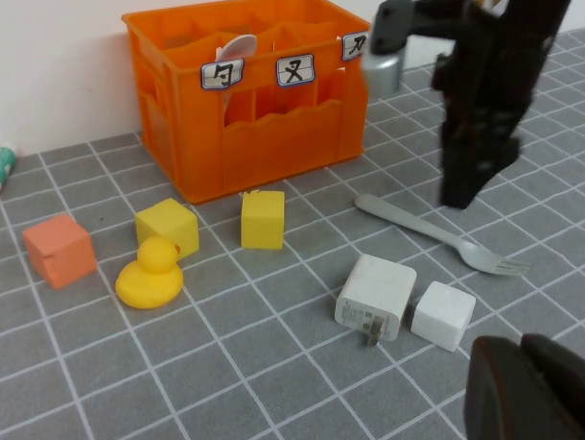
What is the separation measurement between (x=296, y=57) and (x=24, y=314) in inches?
11.75

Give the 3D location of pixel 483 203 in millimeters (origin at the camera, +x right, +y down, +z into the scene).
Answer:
(180, -16, 550)

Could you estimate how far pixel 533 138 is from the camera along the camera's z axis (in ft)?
2.122

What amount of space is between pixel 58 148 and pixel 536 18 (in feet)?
1.577

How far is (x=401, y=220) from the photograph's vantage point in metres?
0.525

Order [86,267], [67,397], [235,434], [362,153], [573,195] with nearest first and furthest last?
[235,434], [67,397], [86,267], [573,195], [362,153]

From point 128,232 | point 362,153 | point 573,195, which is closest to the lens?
point 128,232

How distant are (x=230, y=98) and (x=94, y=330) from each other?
22.0 centimetres

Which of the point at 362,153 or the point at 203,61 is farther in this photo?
the point at 362,153

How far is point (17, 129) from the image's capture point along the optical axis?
59.3 centimetres

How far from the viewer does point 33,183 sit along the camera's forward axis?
56.7 centimetres

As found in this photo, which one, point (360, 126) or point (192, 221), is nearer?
point (192, 221)

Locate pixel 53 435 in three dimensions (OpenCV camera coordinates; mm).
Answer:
(-148, 134, 358)

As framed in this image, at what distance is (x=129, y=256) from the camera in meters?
0.488

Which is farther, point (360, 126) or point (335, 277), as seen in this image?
point (360, 126)

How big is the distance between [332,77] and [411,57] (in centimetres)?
29.0

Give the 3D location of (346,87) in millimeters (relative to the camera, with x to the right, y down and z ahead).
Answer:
(51, -123, 545)

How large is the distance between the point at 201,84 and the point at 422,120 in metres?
0.310

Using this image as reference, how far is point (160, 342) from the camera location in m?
0.416

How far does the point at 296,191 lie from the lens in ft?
1.844

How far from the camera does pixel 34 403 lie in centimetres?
37.6

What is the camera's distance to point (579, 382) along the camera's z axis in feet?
0.297

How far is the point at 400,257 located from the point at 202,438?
0.725 feet
